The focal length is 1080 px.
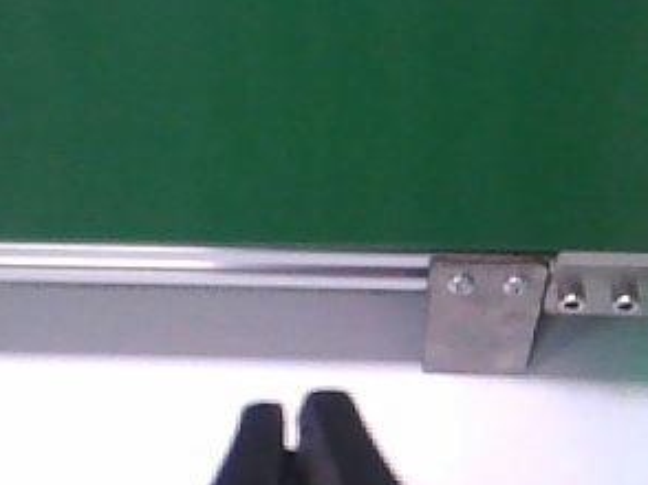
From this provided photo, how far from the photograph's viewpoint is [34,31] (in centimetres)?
35.6

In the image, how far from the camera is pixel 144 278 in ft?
1.047

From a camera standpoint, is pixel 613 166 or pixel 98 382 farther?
pixel 98 382

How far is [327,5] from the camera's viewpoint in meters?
0.360

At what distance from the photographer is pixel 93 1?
0.363m

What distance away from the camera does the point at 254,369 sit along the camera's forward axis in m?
0.368

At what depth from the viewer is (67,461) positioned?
351 millimetres

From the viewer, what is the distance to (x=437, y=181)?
1.052ft

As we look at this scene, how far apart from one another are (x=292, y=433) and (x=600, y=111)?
153 millimetres

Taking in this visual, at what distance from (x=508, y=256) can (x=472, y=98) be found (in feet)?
0.188

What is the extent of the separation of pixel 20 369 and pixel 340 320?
11.0 centimetres

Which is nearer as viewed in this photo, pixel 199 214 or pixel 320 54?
pixel 199 214

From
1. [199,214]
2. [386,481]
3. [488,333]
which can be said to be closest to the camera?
[386,481]

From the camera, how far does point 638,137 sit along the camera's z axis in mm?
329

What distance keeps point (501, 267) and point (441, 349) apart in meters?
0.050

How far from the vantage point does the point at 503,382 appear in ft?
1.192

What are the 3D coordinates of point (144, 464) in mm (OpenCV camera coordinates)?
(-58, 71, 350)

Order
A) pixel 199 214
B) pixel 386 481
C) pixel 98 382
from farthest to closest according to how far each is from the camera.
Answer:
pixel 98 382 → pixel 199 214 → pixel 386 481

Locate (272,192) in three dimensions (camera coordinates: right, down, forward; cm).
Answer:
(-1.5, -1.5, 32.0)

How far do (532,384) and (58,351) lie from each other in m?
0.160

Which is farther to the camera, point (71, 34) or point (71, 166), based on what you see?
point (71, 34)

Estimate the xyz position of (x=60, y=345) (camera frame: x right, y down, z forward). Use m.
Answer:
(-0.091, 0.035, 0.374)

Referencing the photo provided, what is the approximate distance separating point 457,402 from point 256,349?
0.227 feet
